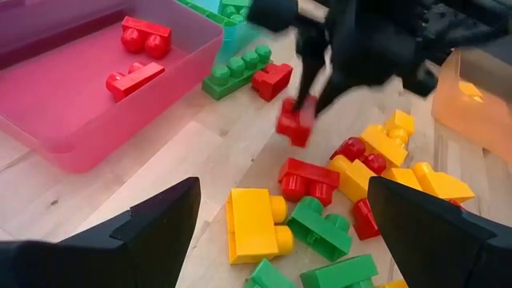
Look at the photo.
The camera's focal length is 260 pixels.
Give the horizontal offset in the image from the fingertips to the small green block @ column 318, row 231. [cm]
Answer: 4.9 centimetres to the right
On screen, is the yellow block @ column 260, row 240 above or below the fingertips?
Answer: below
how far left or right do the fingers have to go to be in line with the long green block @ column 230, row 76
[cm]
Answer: 5.1 centimetres to the left
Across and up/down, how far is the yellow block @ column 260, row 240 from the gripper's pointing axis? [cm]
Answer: 0.8 centimetres to the left, 10.4 centimetres down
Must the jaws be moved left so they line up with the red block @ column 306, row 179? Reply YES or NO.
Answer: NO
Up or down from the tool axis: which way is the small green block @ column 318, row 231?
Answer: down
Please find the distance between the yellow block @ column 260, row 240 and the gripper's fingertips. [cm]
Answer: 14.1 centimetres
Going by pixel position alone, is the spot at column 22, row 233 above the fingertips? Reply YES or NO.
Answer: NO
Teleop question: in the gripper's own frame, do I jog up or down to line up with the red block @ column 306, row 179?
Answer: down
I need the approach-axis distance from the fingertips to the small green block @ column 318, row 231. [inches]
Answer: 4.5 inches
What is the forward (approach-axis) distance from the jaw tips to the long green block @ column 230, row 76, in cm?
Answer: 28.4 centimetres
